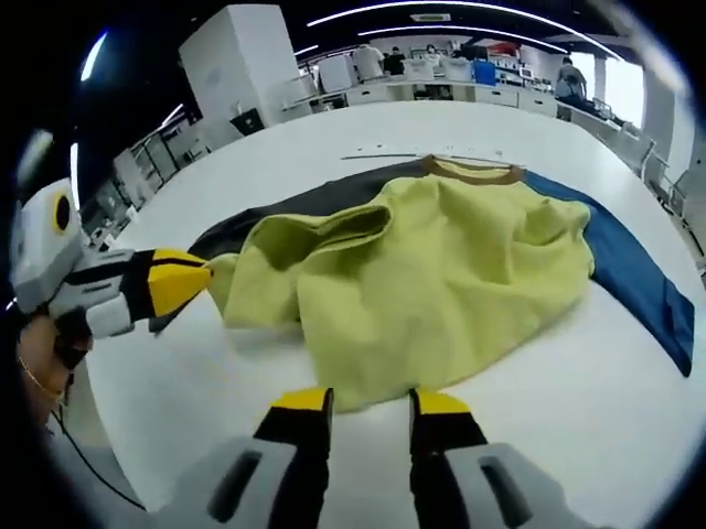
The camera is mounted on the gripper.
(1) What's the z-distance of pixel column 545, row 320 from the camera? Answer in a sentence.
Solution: The z-distance from the camera to pixel column 545, row 320 is 12.3 centimeters.
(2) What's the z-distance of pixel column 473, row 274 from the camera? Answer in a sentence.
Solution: The z-distance from the camera to pixel column 473, row 274 is 13.4 centimeters.
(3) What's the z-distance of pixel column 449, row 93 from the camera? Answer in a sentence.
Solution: The z-distance from the camera to pixel column 449, row 93 is 295.0 centimeters.
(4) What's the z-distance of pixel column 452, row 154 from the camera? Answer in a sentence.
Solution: The z-distance from the camera to pixel column 452, row 154 is 29.7 centimeters.
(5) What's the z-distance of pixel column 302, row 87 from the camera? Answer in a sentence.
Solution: The z-distance from the camera to pixel column 302, row 87 is 161.9 centimeters.
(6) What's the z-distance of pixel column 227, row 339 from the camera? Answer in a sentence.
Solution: The z-distance from the camera to pixel column 227, row 339 is 17.1 centimeters.
